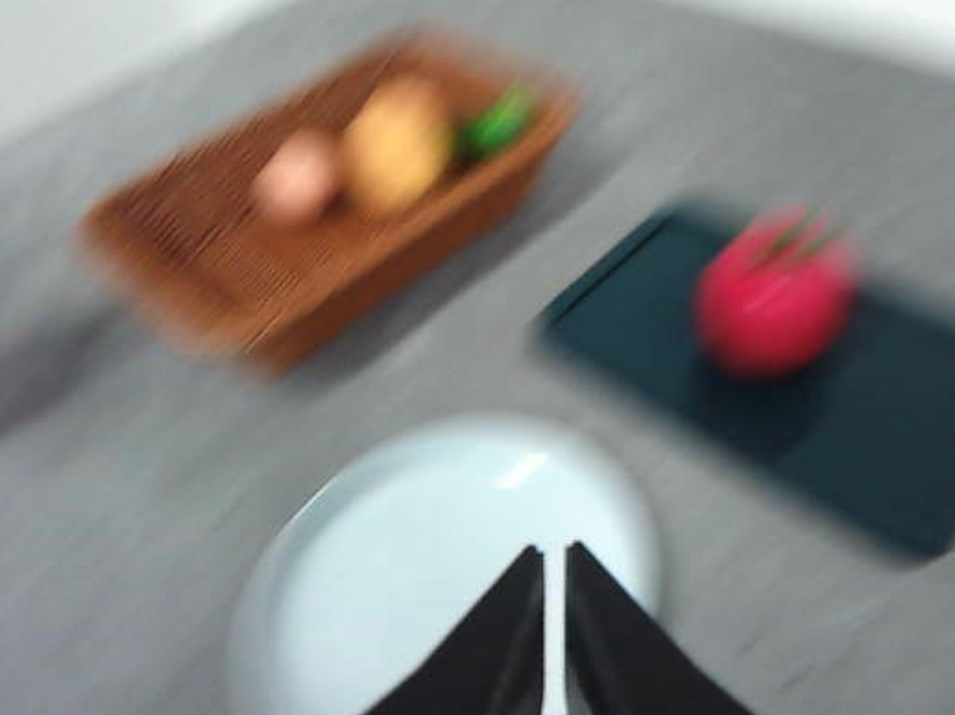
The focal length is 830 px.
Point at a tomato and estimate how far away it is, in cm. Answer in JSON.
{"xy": [771, 296], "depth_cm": 43.5}
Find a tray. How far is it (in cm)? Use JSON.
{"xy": [906, 412], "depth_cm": 45.6}
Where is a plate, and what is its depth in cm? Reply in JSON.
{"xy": [388, 575], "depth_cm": 41.2}
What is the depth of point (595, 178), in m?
0.633
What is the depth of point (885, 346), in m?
0.491
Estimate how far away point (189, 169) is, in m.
0.573
